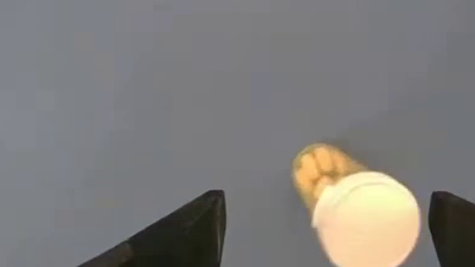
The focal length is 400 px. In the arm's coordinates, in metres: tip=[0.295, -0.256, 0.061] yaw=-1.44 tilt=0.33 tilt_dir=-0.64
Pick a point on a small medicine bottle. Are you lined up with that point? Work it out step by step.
Small medicine bottle: at (358, 219)
Spot straight below the gripper: (330, 207)
Offset right in the image ~ 0.006 m
Offset up in the image ~ -0.002 m
Image right, in the arm's axes = (cos(yaw), sin(yaw)) = (cos(-1.44), sin(-1.44)) = (0.130, -0.991)
Image up, in the arm's axes = (-sin(yaw), cos(yaw)) = (0.991, 0.130)
Move = offset right * image right + offset up * image up = 0.006 * (0.130, -0.991) + (-0.002) * (0.991, 0.130) = (-0.001, -0.006) m
Goal = tip + move = (0.295, -0.256) + (-0.001, -0.006) = (0.294, -0.262) m
Distance to move = sqrt((-0.001)**2 + (-0.006)**2) = 0.006 m
Lined up (within 0.02 m)? 0.006 < 0.02, so yes
